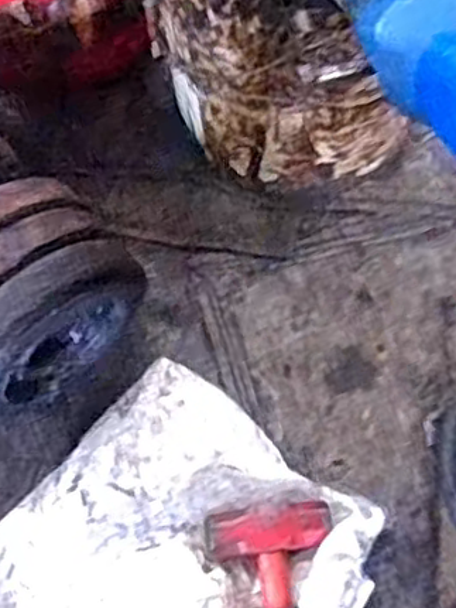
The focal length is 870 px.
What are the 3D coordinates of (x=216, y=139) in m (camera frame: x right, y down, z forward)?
(-0.011, -0.168, 0.889)

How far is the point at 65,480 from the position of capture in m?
0.775

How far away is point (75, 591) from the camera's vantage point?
74.6cm

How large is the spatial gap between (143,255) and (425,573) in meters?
0.408

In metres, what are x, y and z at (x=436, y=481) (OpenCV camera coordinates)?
(0.191, 0.161, 0.801)

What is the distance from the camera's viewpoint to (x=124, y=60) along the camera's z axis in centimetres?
95.2

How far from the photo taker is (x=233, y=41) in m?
0.733

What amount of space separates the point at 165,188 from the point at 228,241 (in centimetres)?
10.0

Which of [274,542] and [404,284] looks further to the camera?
[404,284]

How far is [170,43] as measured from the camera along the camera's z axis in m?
0.841

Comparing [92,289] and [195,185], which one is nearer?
[92,289]

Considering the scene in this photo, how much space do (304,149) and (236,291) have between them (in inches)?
6.21

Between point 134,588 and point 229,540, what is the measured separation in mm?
90

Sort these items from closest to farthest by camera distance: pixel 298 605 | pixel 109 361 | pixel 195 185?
pixel 298 605
pixel 109 361
pixel 195 185

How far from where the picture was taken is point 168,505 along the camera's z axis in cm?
77.2

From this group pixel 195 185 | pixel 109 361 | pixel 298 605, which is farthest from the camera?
pixel 195 185

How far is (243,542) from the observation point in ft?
2.484

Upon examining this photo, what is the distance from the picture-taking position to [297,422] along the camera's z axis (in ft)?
2.765

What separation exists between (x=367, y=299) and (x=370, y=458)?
0.162 metres

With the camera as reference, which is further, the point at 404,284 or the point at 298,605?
the point at 404,284

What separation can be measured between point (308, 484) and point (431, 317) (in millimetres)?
217

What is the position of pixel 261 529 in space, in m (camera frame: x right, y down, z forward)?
(0.029, 0.194, 0.759)

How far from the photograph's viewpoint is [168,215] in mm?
931
